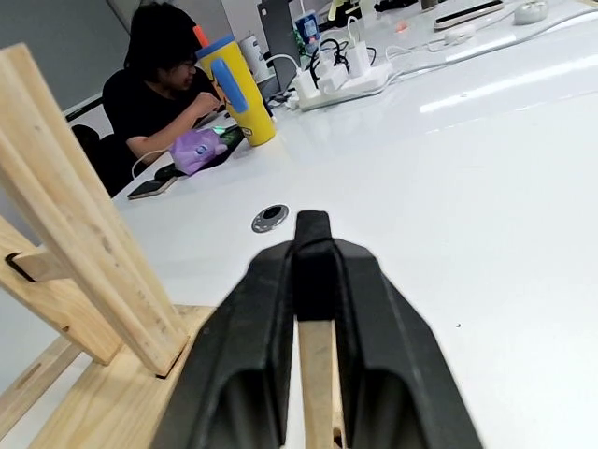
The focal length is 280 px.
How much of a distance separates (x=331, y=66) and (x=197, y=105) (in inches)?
22.77

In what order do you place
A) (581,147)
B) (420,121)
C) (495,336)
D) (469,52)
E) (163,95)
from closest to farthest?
1. (495,336)
2. (581,147)
3. (420,121)
4. (469,52)
5. (163,95)

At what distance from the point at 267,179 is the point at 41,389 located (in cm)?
40.5

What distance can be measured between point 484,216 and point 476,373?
0.474ft

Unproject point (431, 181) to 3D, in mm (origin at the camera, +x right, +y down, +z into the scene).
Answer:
(145, -66, 323)

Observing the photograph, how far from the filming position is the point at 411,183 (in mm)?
332

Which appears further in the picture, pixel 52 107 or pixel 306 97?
pixel 306 97

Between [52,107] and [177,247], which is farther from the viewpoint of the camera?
[177,247]

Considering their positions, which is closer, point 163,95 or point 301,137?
point 301,137

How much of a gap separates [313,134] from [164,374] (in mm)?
487

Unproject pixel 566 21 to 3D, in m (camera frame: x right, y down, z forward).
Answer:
(0.481, -0.396, 0.496)

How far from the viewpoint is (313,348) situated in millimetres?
96

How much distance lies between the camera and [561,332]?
6.77 inches

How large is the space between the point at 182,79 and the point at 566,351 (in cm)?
127.2

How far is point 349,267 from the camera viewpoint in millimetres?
78

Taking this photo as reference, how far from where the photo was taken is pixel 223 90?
0.55 meters

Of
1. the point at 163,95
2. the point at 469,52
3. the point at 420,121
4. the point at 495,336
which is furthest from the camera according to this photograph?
the point at 163,95

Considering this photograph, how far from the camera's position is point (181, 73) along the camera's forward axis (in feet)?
3.43

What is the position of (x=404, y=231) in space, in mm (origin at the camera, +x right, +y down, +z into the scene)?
(100, -7, 282)

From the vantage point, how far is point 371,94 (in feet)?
1.96

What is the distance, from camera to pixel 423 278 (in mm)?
236

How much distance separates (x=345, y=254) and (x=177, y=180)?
72.0cm

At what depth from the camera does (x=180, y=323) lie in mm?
236
